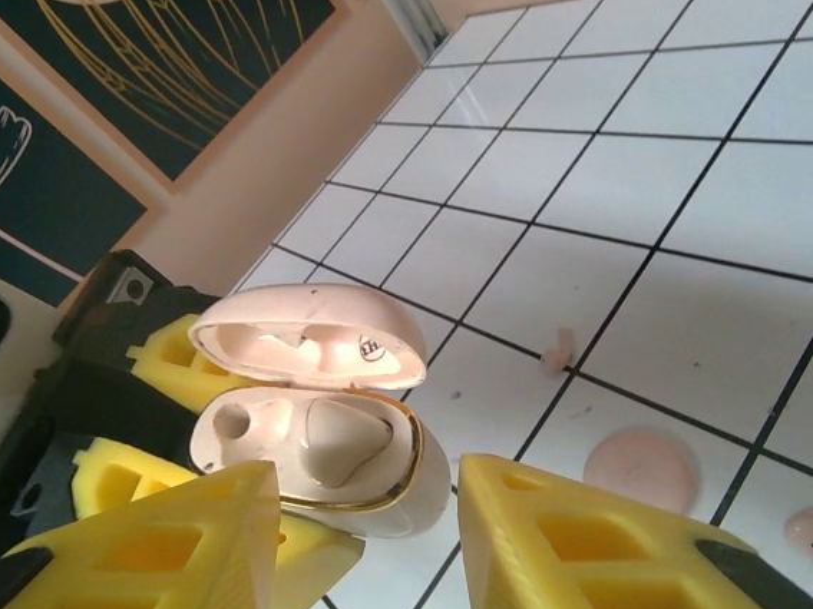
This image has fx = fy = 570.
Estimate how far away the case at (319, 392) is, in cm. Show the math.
True size ~ 4.4 cm
Opposite edges: (319, 284), (319, 520)
Size in the image = 520 - 284 = 236 px
Distance from the camera = focal length * true size / size in the image = 570 * 4.4 / 236 = 10.6 cm
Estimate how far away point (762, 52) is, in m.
0.416
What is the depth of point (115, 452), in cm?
12.6
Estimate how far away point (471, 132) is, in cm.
57.4
